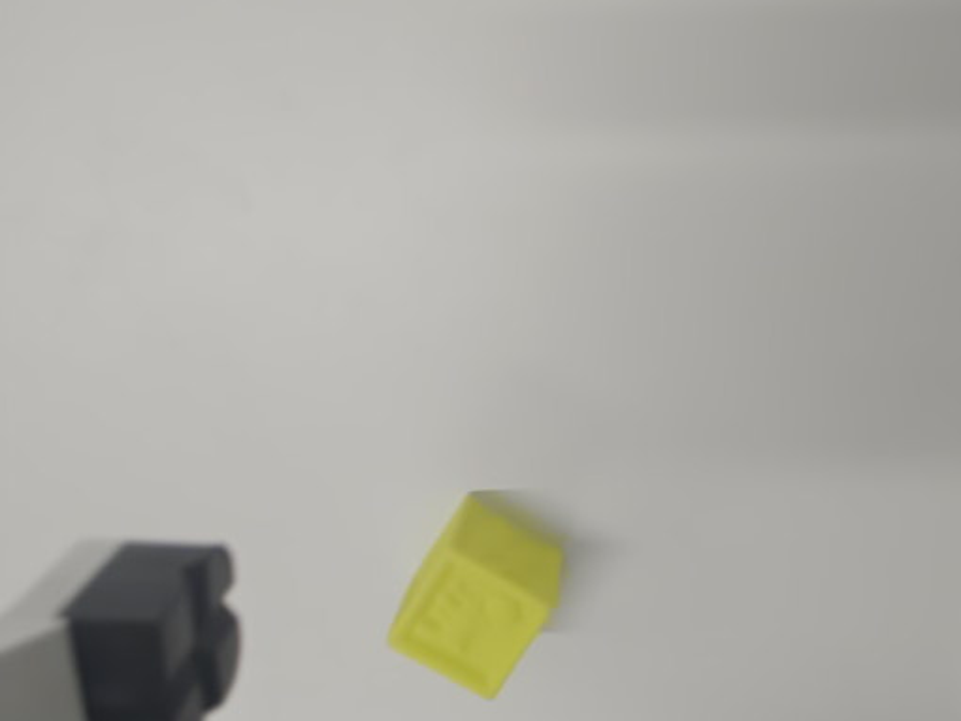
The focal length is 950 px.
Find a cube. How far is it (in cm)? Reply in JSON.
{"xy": [479, 603], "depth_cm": 40.9}
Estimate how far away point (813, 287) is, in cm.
42.9
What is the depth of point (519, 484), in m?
0.452
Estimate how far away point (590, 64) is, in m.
0.409
